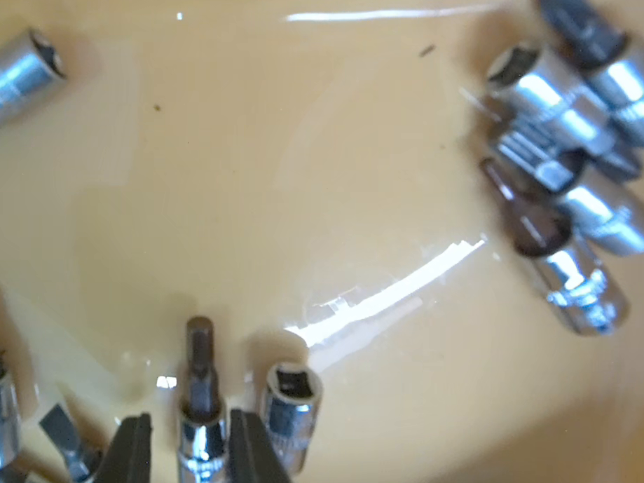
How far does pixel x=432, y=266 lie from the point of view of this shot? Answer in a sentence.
As far as I can tell, pixel x=432, y=266 is 4.2 inches from the camera.

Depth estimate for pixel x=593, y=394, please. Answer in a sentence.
The camera is separated from pixel x=593, y=394 by 5.1 inches.

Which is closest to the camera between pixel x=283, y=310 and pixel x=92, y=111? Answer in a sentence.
Of pixel x=283, y=310 and pixel x=92, y=111, nearest the camera position is pixel x=92, y=111.

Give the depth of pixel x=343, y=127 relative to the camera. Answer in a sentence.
Pixel x=343, y=127 has a depth from the camera of 3.6 inches.

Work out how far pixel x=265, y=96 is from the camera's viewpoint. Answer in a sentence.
Looking through the camera, pixel x=265, y=96 is about 3.3 inches away.

